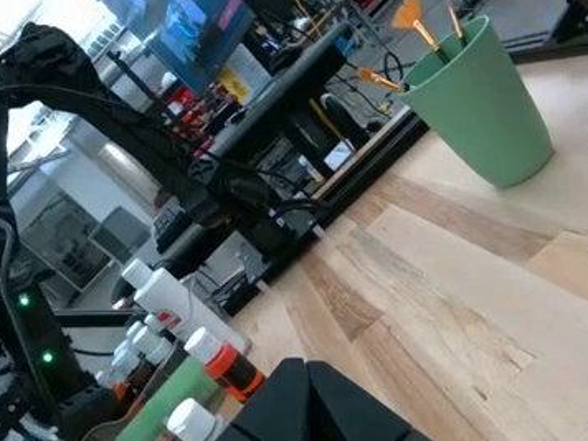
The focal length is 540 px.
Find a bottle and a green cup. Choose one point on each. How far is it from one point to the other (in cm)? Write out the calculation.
Bottle: pixel (165, 298), depth ≈ 59.4 cm
Green cup: pixel (466, 96), depth ≈ 41.0 cm
Offset across the image ≈ 30.4 cm
Depth offset = 59.4 − 41.0 = 18.4 cm
Distance = √(offset across the image² + depth offset²) = √(30.4² + 18.4²) = 35.5 cm
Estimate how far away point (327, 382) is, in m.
0.093
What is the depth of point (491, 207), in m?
0.463
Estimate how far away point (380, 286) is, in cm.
51.0
